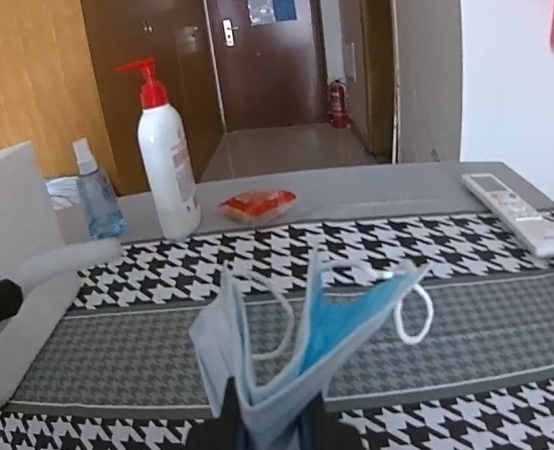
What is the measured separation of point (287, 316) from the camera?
308 mm

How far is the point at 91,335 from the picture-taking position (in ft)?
1.025

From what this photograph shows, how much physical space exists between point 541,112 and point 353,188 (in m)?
1.185

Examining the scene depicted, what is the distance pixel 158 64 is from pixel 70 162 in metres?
0.872

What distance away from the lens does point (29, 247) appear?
0.301m

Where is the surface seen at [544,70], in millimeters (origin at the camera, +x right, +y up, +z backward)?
(948, 598, -1143)

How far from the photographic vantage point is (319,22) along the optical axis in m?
3.453

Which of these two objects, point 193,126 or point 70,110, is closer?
point 70,110

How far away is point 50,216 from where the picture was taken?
1.095ft

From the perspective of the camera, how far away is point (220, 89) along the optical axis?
3759mm

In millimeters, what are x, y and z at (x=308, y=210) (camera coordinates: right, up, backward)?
(37, 17, -469)

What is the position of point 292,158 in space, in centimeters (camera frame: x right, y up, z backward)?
(11.6, 50.6, -302.1)

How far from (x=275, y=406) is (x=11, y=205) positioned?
0.292 metres

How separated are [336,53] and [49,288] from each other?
3.757 metres

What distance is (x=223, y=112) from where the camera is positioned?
386.2 cm

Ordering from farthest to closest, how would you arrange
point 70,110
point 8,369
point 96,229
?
1. point 70,110
2. point 96,229
3. point 8,369

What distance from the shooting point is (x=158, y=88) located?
0.392 meters

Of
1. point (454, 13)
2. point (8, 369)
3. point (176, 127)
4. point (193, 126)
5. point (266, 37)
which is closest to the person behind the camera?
point (8, 369)

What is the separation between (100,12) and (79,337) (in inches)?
59.08

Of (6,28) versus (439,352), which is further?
(6,28)

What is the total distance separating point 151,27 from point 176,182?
6.315 feet

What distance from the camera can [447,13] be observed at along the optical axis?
1.204m

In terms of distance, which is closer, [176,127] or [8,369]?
[8,369]
